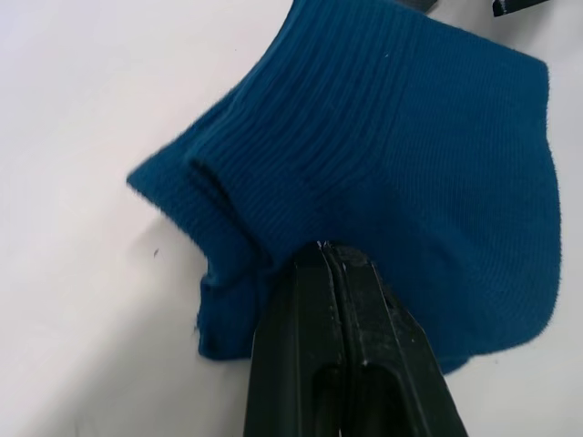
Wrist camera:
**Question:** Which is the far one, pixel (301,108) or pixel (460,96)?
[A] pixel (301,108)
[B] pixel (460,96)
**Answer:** B

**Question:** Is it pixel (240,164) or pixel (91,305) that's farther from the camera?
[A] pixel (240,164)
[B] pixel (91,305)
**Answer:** B

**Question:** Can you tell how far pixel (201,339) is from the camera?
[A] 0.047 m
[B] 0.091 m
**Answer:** B

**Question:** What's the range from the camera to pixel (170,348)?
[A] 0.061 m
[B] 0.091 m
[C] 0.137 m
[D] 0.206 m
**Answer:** B

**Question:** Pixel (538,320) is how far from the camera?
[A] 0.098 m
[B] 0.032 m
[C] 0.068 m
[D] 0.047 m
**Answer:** A

